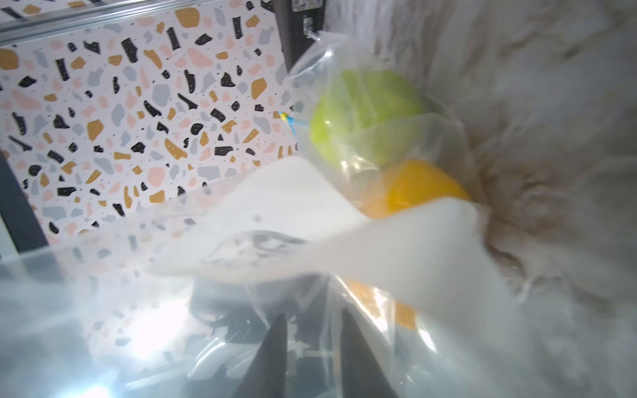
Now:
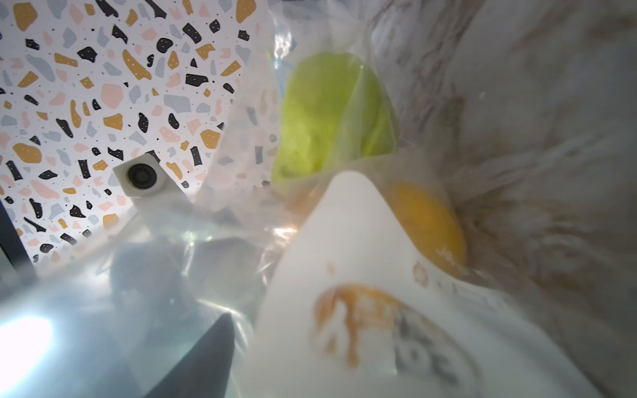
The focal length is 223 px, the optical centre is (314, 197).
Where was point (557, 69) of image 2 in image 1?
[492, 77]
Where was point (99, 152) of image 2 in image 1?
[145, 226]
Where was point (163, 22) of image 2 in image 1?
[195, 111]
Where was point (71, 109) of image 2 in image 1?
[124, 194]
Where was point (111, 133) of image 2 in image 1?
[156, 208]
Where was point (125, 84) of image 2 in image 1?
[167, 165]
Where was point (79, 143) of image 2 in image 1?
[130, 221]
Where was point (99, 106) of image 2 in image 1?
[146, 187]
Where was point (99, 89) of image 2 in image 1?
[146, 173]
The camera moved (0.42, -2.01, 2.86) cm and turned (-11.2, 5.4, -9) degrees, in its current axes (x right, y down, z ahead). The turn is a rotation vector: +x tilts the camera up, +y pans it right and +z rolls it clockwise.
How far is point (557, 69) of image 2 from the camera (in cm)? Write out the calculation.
Same point in image 1: (492, 77)
Lens distortion: small, but non-square pixels can throw off triangulation
Depth ≈ 6.8 cm
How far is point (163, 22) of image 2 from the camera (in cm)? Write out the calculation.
Same point in image 1: (195, 111)
Lens distortion: small, but non-square pixels can throw off triangulation
Depth ≈ 54.8 cm
